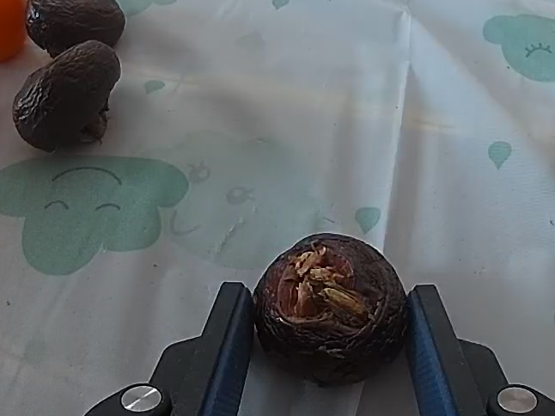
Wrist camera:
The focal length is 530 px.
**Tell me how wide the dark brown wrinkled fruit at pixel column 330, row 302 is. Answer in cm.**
My estimate is 3.3cm.

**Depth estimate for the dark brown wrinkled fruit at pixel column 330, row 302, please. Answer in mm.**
108mm.

